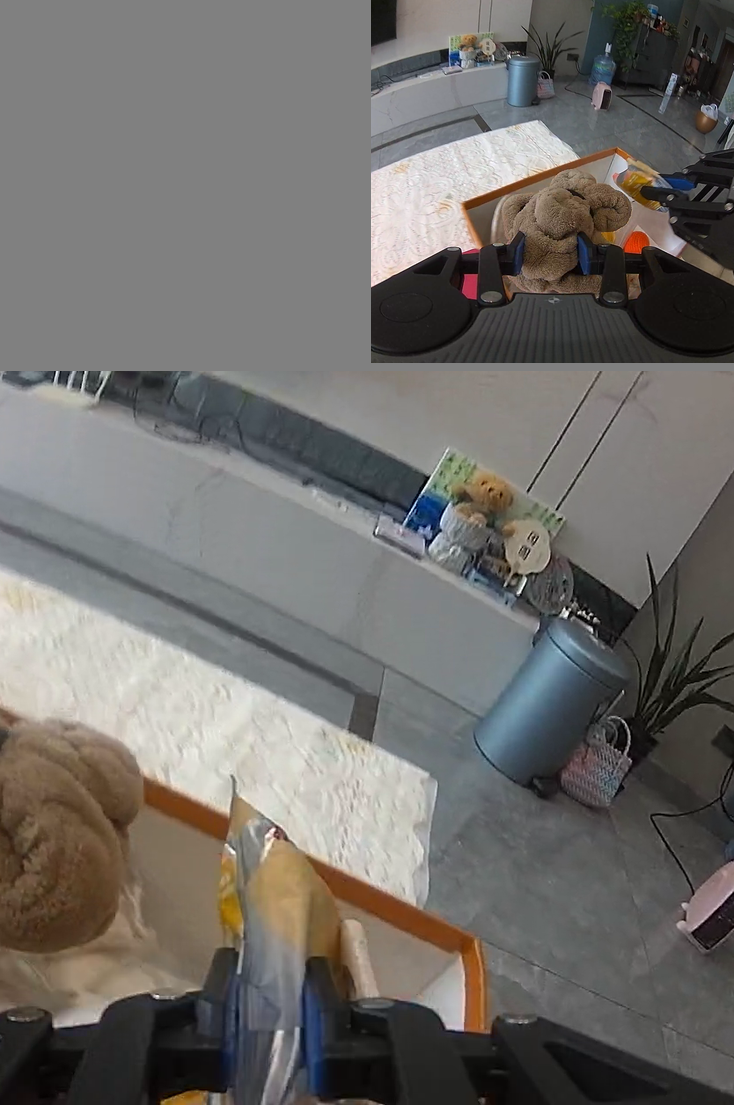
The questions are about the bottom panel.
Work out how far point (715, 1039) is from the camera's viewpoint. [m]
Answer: 1.30
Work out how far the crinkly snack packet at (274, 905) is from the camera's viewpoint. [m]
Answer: 0.13
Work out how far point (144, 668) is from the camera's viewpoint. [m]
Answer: 0.55
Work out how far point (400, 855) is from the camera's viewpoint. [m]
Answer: 0.53
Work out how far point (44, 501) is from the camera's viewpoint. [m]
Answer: 1.62
